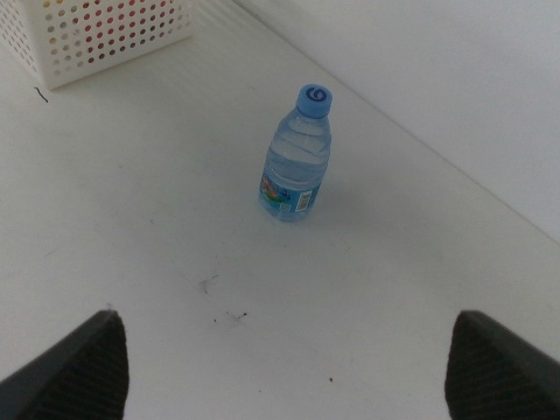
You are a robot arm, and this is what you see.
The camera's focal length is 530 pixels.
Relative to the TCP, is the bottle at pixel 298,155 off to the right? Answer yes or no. Yes.
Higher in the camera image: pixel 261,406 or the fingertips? The fingertips.
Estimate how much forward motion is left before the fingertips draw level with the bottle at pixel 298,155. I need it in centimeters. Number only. 39.6
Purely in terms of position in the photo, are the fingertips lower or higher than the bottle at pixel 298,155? Lower.
